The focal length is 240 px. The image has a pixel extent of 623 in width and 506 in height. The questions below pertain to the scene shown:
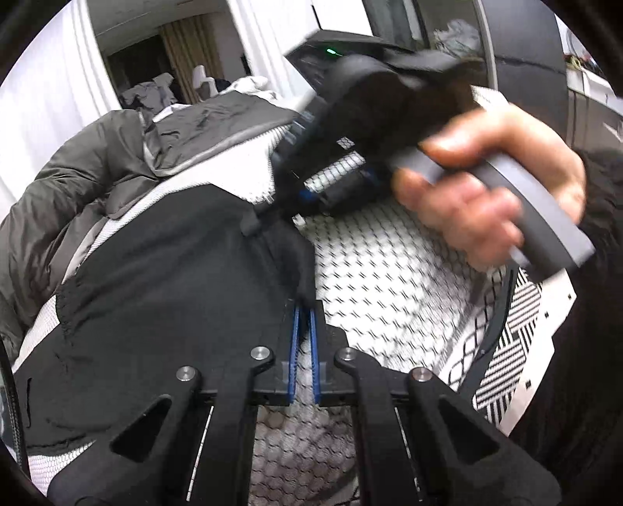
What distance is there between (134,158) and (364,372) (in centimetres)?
81.4

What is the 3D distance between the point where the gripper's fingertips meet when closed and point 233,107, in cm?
97.8

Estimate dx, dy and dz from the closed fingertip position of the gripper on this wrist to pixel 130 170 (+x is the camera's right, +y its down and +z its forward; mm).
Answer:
(-554, -272, 451)

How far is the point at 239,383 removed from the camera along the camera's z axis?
72 millimetres

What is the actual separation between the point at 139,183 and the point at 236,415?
755 mm

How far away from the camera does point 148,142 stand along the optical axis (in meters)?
0.61

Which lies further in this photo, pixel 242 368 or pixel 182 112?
pixel 182 112

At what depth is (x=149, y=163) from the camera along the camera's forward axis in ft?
1.99

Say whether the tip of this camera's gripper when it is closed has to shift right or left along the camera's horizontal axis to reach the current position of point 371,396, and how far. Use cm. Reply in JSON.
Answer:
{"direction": "right", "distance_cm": 2.0}

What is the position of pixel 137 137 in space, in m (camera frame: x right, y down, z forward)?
(-0.544, -0.346, 0.575)

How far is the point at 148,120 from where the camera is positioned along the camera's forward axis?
2.005 ft

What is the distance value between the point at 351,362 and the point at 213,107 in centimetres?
107.2

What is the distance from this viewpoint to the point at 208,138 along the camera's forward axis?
62.7 cm

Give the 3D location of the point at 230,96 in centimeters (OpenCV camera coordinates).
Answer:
(-34.9, -67.7, 90.7)

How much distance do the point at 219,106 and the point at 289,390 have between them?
1.07 metres

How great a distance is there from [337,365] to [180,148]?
765 mm

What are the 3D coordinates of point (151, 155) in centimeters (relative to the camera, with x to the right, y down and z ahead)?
(-49.3, -28.8, 60.9)

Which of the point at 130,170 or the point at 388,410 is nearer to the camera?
the point at 388,410

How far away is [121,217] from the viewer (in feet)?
1.79

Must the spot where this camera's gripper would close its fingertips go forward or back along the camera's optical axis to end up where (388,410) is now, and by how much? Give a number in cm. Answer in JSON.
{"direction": "back", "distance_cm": 7.3}

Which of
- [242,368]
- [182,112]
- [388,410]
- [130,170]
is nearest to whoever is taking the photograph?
[388,410]

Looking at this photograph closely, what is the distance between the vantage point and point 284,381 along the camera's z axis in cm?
7.9

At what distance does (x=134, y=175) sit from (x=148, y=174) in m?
0.05

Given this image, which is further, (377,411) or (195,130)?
(195,130)

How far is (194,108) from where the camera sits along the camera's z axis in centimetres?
85.1

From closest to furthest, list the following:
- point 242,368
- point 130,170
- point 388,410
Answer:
1. point 388,410
2. point 242,368
3. point 130,170

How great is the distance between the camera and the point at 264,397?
0.247ft
